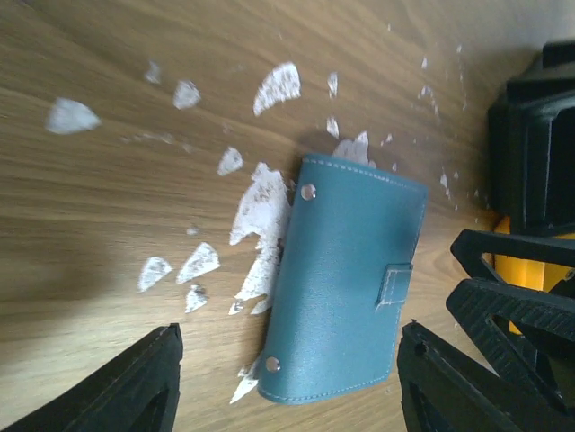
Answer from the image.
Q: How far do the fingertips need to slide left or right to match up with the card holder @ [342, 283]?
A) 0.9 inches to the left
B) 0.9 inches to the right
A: B) 0.9 inches to the right
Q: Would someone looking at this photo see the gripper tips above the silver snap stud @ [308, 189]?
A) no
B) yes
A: A) no
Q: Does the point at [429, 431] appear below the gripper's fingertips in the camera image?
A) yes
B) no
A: A) yes
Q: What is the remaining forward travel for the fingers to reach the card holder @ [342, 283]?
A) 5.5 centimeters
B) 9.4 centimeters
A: A) 5.5 centimeters
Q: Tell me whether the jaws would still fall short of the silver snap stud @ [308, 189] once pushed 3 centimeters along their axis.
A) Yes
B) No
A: A) Yes
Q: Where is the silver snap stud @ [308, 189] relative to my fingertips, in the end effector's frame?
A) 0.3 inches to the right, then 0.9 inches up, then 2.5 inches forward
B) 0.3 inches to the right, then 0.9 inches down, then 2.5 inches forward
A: A) 0.3 inches to the right, then 0.9 inches up, then 2.5 inches forward
